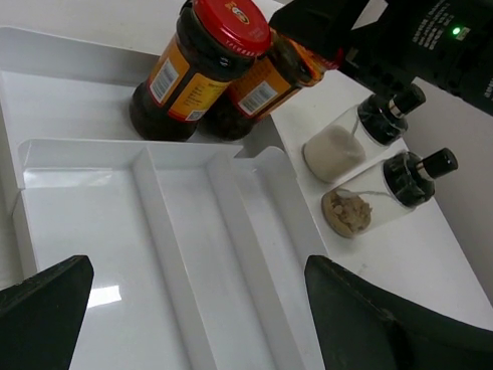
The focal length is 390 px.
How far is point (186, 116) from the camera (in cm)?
33.4
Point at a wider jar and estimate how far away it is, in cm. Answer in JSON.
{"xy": [215, 46], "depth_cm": 27.3}
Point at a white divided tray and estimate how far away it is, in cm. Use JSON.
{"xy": [198, 360], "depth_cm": 28.5}
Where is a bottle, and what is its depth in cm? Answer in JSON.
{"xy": [364, 130], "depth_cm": 43.3}
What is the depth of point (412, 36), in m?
0.253
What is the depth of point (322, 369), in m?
0.362
